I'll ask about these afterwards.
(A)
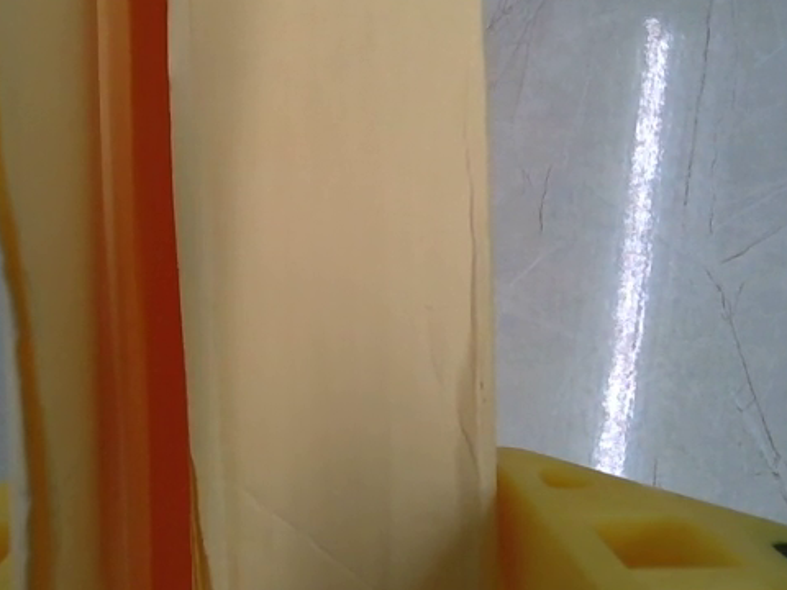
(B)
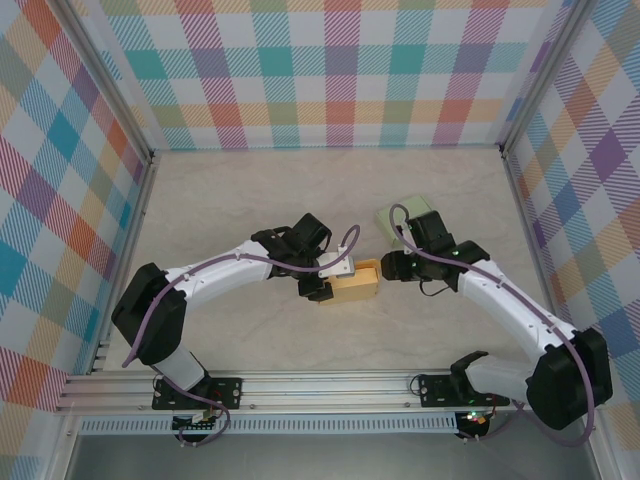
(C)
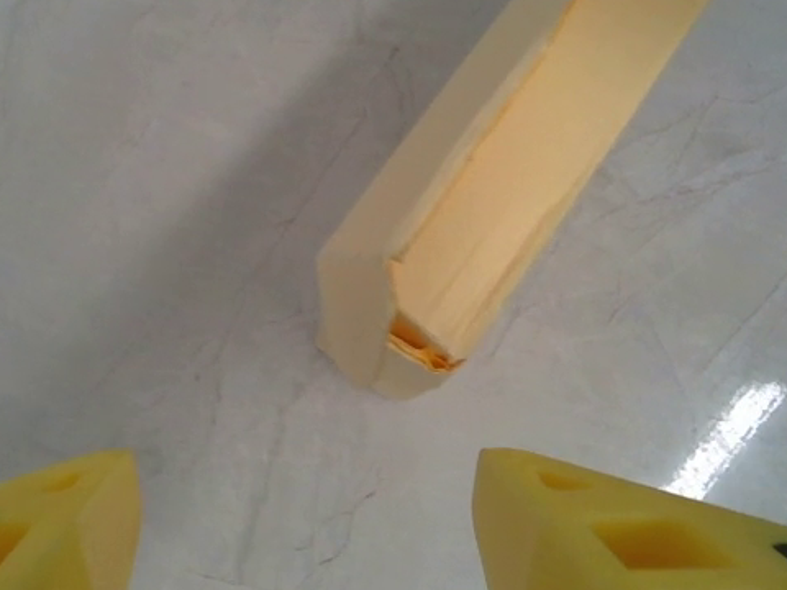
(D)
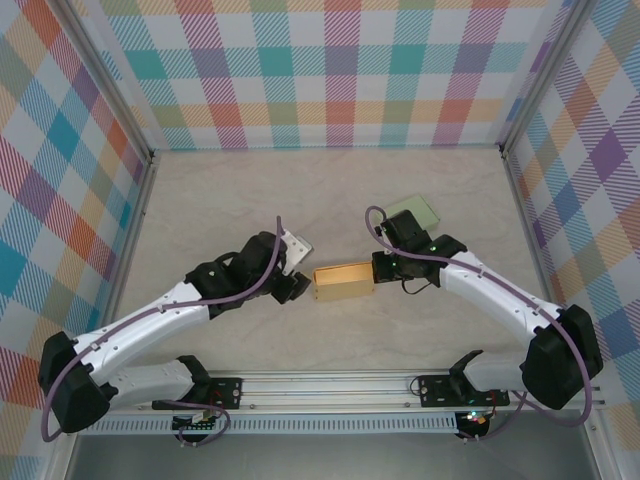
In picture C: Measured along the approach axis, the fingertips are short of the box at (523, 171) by 3.6 inches.
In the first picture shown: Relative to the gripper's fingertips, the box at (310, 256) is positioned 0.0 inches right, 1.6 inches up and 0.4 inches back.
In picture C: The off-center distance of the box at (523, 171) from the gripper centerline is 2.3 inches right.
